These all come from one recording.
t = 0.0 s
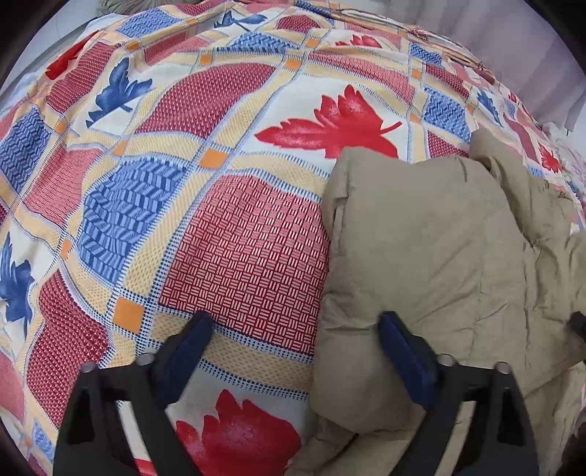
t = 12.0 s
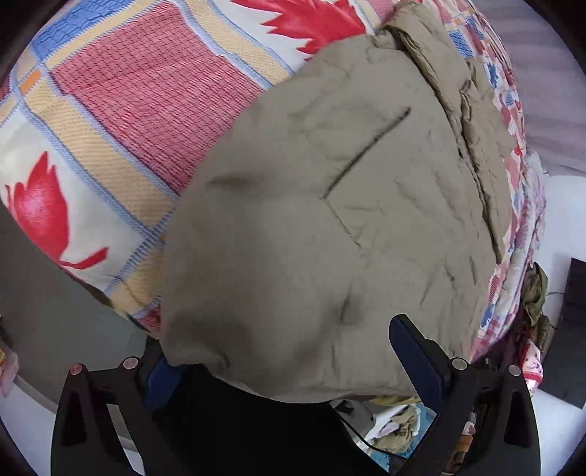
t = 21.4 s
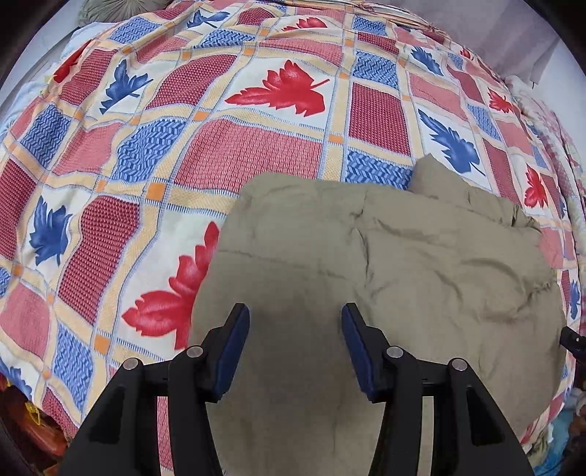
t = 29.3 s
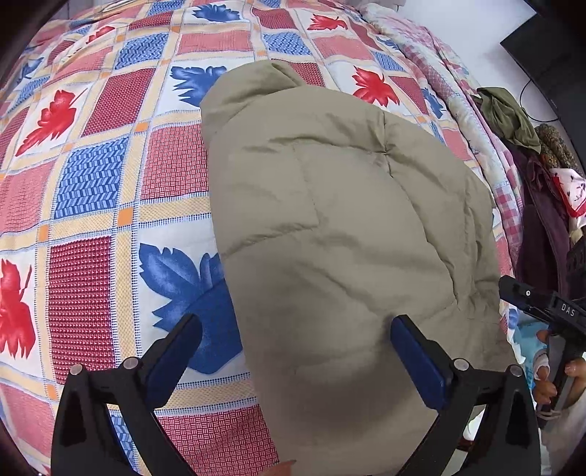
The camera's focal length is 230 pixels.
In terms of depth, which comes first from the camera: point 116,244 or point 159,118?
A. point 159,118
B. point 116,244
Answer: B. point 116,244
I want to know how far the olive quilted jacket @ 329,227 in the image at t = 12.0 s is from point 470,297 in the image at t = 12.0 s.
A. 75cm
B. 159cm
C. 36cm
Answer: C. 36cm
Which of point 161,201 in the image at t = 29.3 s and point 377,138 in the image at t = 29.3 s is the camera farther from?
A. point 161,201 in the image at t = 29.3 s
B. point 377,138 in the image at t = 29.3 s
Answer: A. point 161,201 in the image at t = 29.3 s
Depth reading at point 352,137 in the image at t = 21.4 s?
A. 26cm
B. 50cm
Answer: A. 26cm
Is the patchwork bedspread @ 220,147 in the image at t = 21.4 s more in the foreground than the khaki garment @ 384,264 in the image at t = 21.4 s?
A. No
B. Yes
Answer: A. No
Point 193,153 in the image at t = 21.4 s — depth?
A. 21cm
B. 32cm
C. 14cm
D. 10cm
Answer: A. 21cm
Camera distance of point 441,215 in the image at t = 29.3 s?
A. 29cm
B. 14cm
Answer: B. 14cm
